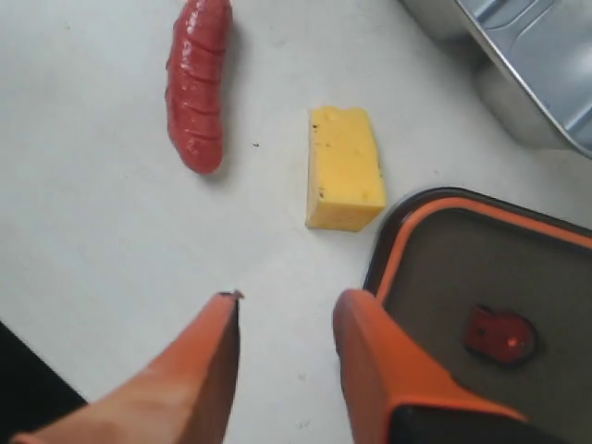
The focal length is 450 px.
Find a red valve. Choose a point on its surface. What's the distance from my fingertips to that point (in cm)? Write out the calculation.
Where the fingertips would meet: at (292, 324), depth ≈ 12.0 cm
Red valve: at (498, 336), depth ≈ 27.4 cm
Ahead = object depth - fingertip depth = 27.4 - 12.0 = 15.4 cm
Right of the fingertips ≈ 12.2 cm
Down from the fingertips ≈ 4.7 cm
Total distance = sqrt(ahead^2 + right^2 + down^2) = sqrt(15.4^2 + 12.2^2 + 4.7^2) = 20.2 cm
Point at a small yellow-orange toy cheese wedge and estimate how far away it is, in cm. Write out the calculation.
Location: (345, 166)
Edge pixels: (345, 230), (350, 108)
Size in the image = sqrt((350 - 345)^2 + (230 - 108)^2) = 122 px
Real size ≈ 6.9 cm
Distance from the camera = focal length * real size / size in the image = 450 * 6.9 / 122 = 25.5 cm
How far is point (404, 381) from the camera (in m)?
0.076
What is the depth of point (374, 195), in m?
0.228
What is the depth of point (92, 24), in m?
0.246
